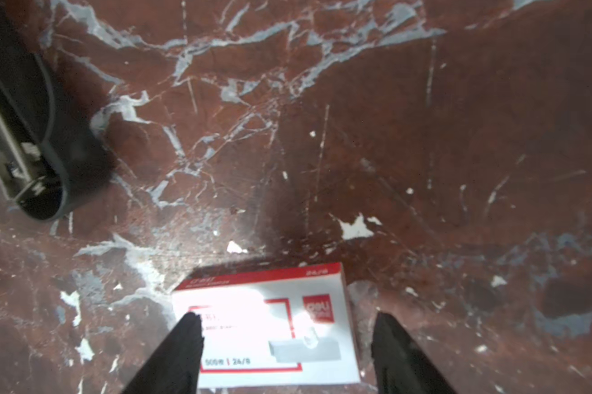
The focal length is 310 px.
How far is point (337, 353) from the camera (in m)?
0.111
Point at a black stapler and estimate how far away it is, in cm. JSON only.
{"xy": [49, 160], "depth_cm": 11.1}
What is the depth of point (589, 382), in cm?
10.6
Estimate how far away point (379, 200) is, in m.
0.114
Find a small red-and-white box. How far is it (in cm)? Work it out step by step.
Location: (275, 316)
Edges: (258, 271), (270, 385)
Apparent span = sqrt((270 - 258)**2 + (385 - 271)**2) = 115 px
Physical span ~ 4.2 cm
Distance = focal length * physical span / apparent span = 310 * 4.2 / 115 = 11.3 cm
